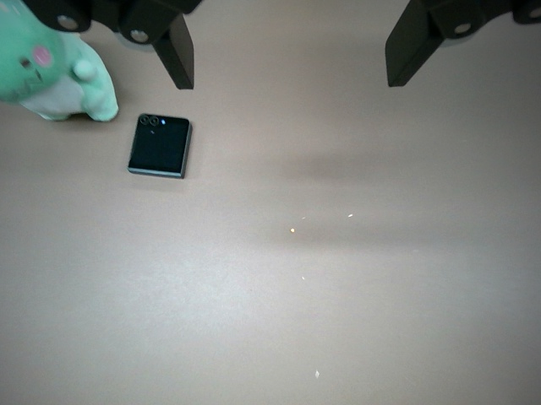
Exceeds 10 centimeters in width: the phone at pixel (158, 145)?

Nope.

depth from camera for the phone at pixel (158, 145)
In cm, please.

43.6 centimeters.

